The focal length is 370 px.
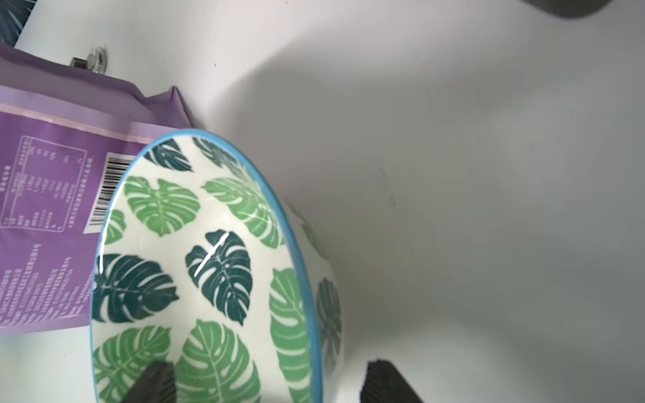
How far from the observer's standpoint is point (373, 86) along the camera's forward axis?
137 millimetres

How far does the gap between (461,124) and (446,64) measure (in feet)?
0.062

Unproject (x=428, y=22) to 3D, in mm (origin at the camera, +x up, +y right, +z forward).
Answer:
(56, 34, 126)

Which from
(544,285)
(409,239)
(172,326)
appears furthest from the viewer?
(172,326)

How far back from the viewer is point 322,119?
0.151 m

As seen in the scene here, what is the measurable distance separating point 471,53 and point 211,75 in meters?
0.134

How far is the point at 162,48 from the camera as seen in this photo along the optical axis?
229 millimetres

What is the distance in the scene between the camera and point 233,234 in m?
0.161

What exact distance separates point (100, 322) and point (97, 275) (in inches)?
0.70

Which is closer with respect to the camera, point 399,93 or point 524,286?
point 524,286

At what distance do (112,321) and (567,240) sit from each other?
0.530ft

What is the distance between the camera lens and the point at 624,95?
0.324ft

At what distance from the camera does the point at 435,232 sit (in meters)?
0.125

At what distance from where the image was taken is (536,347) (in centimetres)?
11.0

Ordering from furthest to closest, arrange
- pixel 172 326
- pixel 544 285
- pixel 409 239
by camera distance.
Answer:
pixel 172 326, pixel 409 239, pixel 544 285

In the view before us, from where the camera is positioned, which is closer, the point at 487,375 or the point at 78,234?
the point at 487,375

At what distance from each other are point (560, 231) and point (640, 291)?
0.060ft

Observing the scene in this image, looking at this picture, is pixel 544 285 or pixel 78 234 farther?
pixel 78 234

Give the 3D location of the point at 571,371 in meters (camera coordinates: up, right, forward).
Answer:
(-0.038, 0.060, 0.106)

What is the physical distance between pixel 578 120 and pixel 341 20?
85 millimetres

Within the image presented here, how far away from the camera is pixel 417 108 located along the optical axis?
128 millimetres

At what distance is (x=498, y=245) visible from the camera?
11.5 centimetres

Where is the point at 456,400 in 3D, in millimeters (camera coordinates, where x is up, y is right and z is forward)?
(-54, 38, 122)
